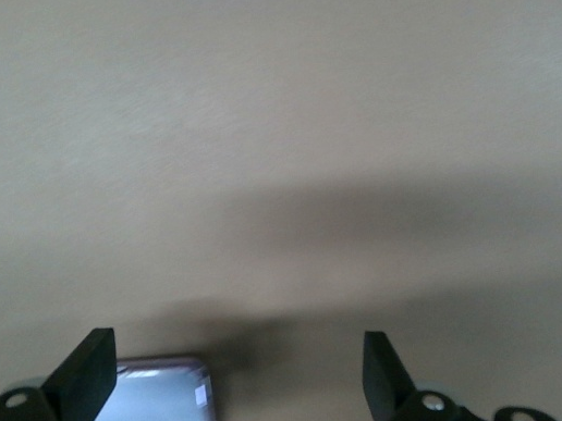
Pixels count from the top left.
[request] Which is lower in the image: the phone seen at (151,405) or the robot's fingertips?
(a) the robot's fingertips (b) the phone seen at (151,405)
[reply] (b) the phone seen at (151,405)
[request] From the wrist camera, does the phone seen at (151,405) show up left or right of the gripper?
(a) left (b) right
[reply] (a) left
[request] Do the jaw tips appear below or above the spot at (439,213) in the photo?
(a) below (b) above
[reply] (a) below
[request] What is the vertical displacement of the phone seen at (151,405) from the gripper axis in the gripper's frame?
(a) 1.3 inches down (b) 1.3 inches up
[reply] (a) 1.3 inches down
